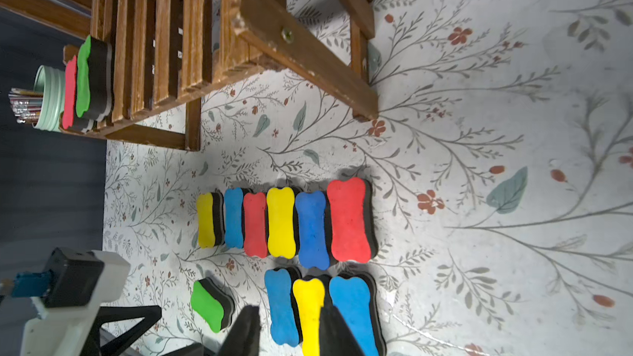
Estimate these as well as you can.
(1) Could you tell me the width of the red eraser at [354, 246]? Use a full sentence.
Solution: From the image, the width of the red eraser at [354, 246] is estimated at 1.4 inches.
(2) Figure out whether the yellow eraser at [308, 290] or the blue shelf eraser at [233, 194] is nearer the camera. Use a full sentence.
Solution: The blue shelf eraser at [233, 194] and the yellow eraser at [308, 290] differ in depth, and the closer of them is the yellow eraser.
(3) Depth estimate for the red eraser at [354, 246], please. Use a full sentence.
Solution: In this image, the depth of the red eraser at [354, 246] is roughly 8.9 inches.
